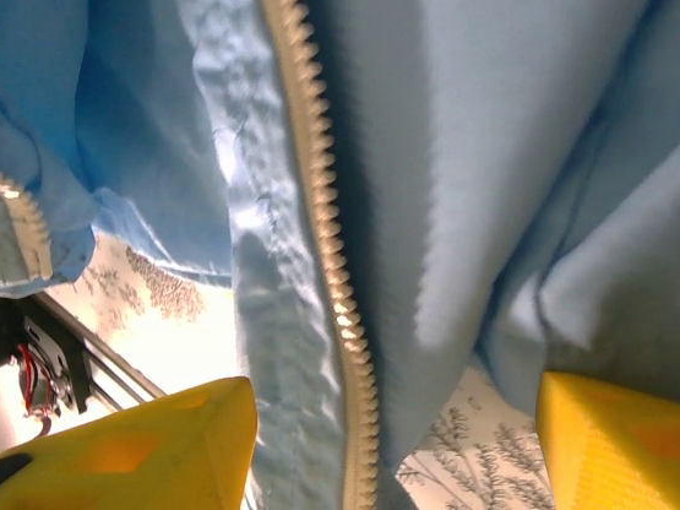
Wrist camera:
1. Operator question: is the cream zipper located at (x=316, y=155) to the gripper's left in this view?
yes
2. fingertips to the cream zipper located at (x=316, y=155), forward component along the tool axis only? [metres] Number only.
0.020
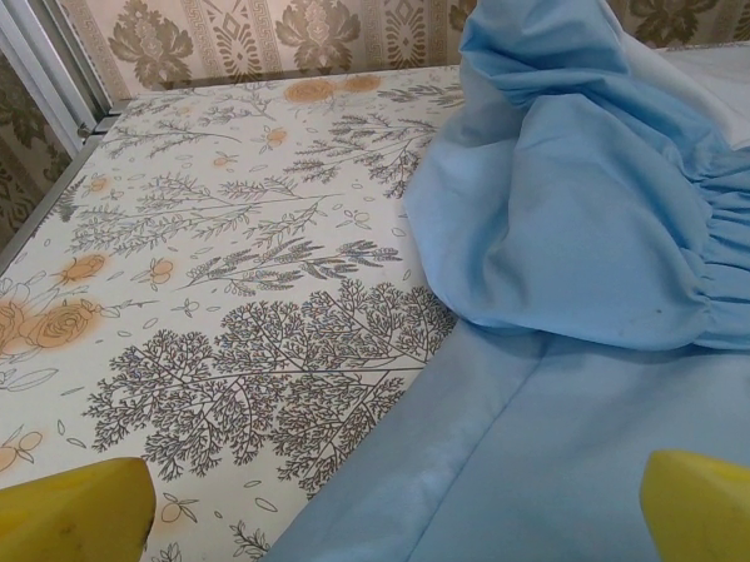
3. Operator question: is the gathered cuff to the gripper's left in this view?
no
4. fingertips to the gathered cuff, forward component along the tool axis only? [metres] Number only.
0.088
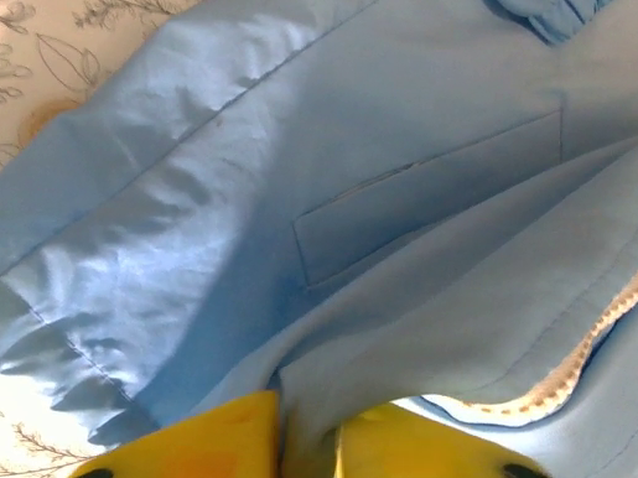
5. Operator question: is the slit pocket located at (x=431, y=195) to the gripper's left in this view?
no
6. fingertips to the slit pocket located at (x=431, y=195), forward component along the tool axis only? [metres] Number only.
0.142
